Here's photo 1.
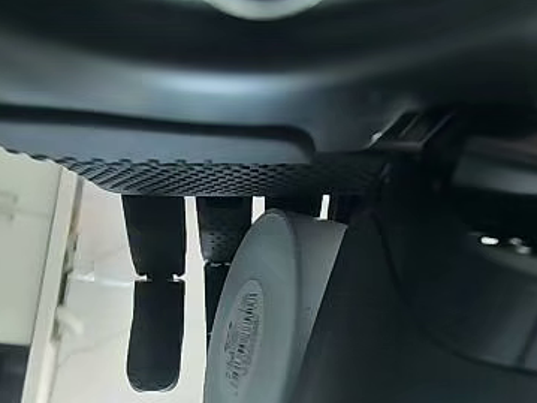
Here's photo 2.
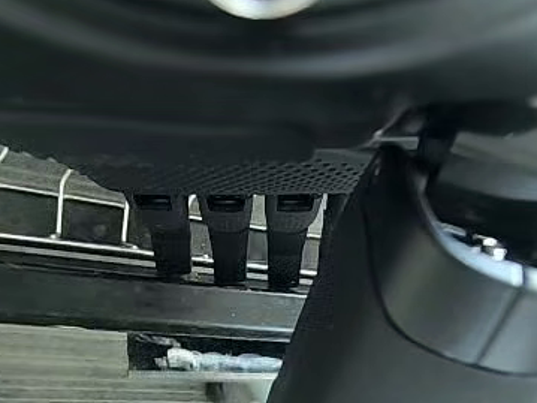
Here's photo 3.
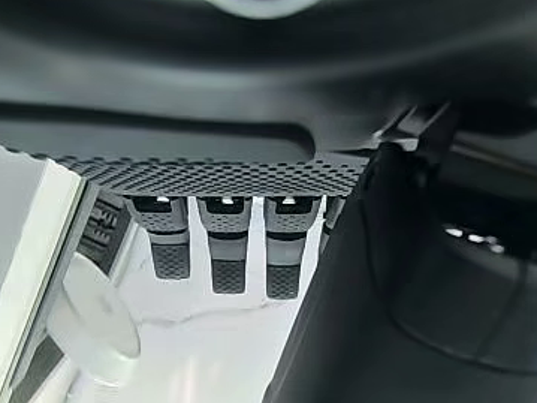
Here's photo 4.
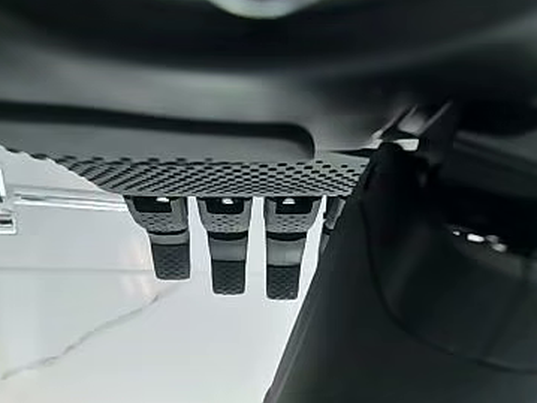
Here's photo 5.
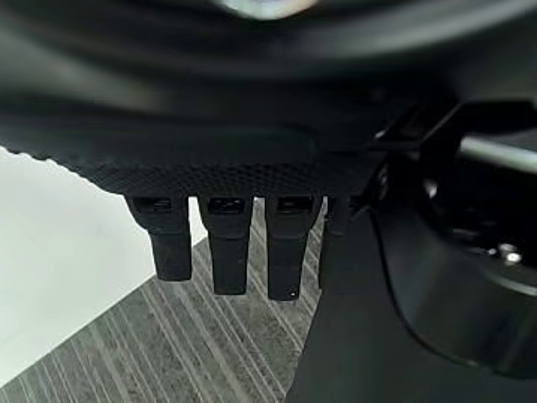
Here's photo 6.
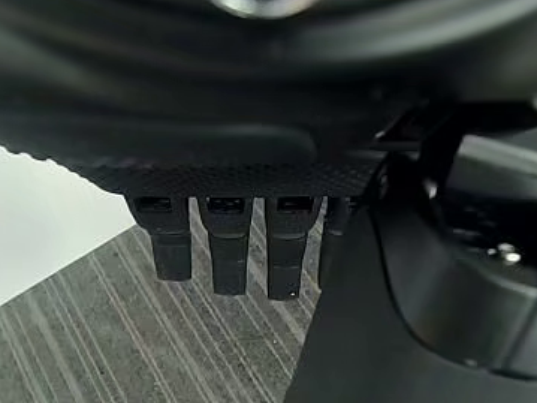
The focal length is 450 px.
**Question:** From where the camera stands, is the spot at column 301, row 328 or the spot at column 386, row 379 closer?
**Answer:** The spot at column 386, row 379 is closer to the camera.

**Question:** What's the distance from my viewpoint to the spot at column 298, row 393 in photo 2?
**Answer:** I'd say 0.064 meters.

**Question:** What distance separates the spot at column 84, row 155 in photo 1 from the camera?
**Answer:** 0.067 meters.

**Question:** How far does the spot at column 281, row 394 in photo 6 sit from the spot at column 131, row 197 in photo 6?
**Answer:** 0.517 meters or so.

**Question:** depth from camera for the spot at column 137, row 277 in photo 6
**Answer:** 0.638 meters.

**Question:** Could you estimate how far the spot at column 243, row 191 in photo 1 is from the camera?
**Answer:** About 0.109 meters.

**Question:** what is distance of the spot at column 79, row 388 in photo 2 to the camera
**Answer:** About 0.679 meters.

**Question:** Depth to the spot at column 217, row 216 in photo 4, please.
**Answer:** It's about 0.176 meters away.

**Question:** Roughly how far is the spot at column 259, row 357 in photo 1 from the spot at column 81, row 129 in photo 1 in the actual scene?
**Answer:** It's about 0.060 meters.

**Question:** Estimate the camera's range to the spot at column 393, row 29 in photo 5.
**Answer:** It's roughly 0.051 meters from the lens.

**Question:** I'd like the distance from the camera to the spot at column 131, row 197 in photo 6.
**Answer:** Depth: 0.099 meters.

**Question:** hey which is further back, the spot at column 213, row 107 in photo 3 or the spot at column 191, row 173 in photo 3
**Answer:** The spot at column 191, row 173 in photo 3 is further away.

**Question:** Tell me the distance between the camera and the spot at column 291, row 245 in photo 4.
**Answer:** Estimated at 0.179 meters.

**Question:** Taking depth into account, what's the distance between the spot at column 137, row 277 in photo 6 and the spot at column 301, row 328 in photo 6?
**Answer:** My estimate is 0.247 meters.

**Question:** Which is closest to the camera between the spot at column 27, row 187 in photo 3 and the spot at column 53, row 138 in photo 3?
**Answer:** The spot at column 53, row 138 in photo 3 sits closer.

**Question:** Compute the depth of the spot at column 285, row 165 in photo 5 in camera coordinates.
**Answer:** About 0.078 meters.

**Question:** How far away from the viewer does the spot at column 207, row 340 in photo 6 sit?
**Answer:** That's 0.589 meters.

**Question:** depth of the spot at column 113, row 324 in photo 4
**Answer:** The camera is 0.651 meters from the spot at column 113, row 324 in photo 4.

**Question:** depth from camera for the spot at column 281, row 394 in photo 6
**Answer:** Roughly 0.550 meters.

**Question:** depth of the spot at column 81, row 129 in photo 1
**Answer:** The depth is 0.061 meters.

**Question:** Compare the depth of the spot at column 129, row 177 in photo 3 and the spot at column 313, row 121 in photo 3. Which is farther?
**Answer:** The spot at column 129, row 177 in photo 3 is the farther one.

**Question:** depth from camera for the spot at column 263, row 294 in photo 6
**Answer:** Roughly 0.608 meters from the viewpoint.

